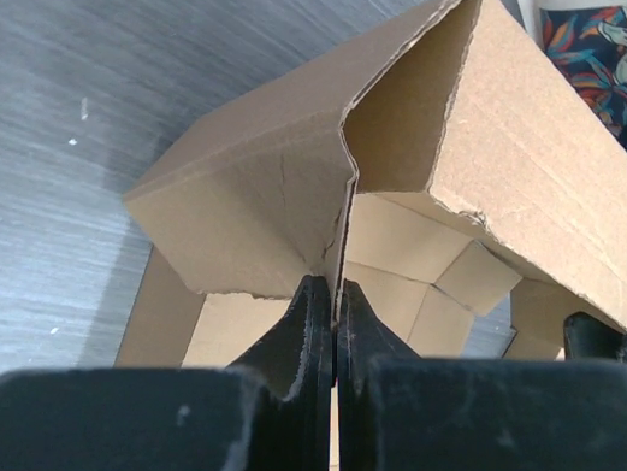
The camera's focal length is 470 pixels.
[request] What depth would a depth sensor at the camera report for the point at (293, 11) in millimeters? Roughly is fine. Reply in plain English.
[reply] Close to 300 millimeters.
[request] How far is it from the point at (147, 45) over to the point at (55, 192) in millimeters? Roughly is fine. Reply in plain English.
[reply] Looks like 91 millimeters.
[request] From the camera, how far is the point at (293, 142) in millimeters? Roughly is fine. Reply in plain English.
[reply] Roughly 127 millimeters from the viewpoint.
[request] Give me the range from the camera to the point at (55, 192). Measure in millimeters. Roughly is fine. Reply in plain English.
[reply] The depth is 248 millimeters.
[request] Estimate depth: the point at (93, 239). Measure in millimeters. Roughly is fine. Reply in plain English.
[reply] Depth: 263 millimeters.
